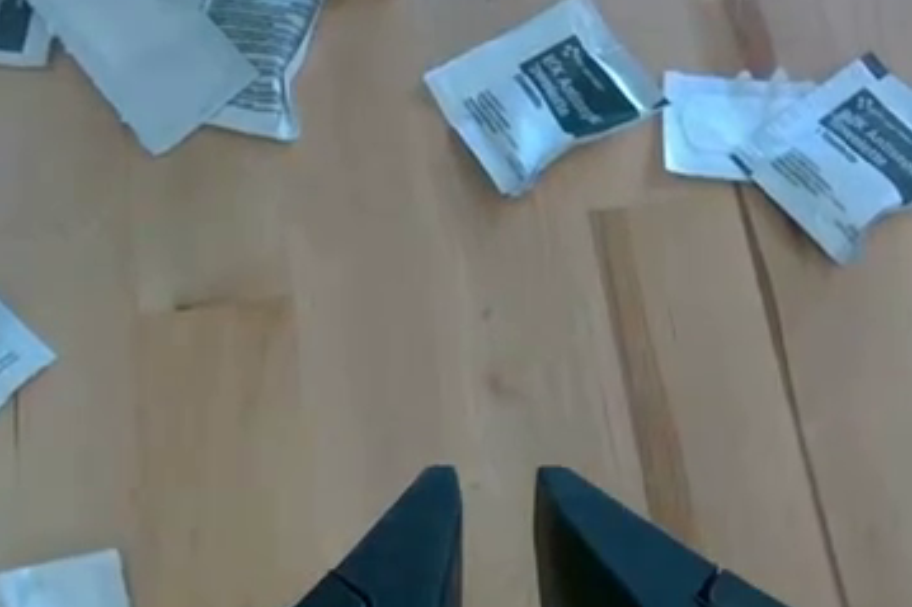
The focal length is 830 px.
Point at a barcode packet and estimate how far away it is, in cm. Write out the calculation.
Pixel: (549, 87)
Edges: (465, 139), (620, 43)
Size in pixels = √((620 − 465)² + (139 − 43)²) = 182 px
True size ≈ 5.6 cm
Distance = focal length × true size ÷ size in pixels = 830 × 5.6 ÷ 182 = 25.5 cm
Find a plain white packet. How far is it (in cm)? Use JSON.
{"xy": [166, 67], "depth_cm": 24.9}
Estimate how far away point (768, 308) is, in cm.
23.1
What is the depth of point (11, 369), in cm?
22.7
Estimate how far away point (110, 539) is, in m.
0.217
